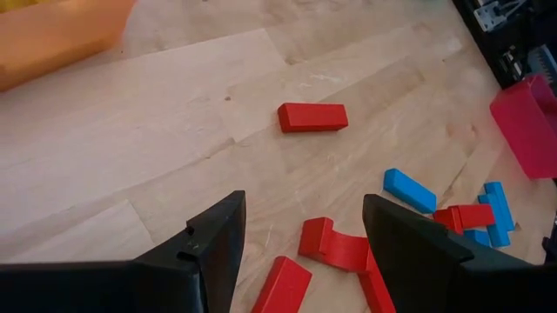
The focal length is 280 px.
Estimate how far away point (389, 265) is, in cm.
8.7
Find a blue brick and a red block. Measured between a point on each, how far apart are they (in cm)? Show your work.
Blue brick: at (493, 187), depth ≈ 43.1 cm
Red block: at (302, 116), depth ≈ 26.9 cm
Difference across the image ≈ 32.0 cm
Depth difference = 43.1 − 26.9 = 16.2 cm
Distance = √(difference across the image² + depth difference²) = √(32.0² + 16.2²) = 35.9 cm
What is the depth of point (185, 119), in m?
0.225
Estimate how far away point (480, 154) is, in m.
0.473
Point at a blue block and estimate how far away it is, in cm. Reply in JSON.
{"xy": [403, 187], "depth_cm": 31.9}
